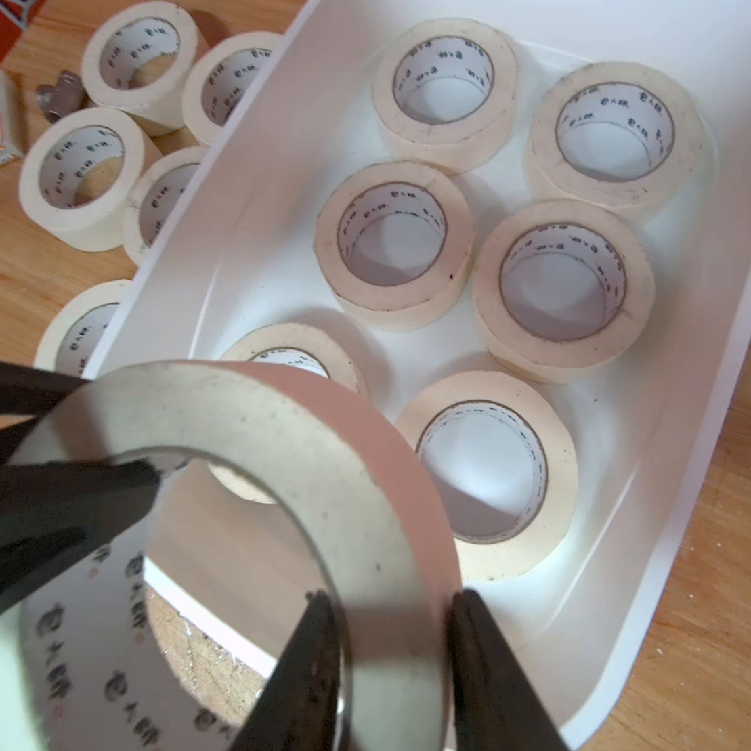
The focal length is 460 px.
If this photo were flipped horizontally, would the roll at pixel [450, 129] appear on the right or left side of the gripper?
left
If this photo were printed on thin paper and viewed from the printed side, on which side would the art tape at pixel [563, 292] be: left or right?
right
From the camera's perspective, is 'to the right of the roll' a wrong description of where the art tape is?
no
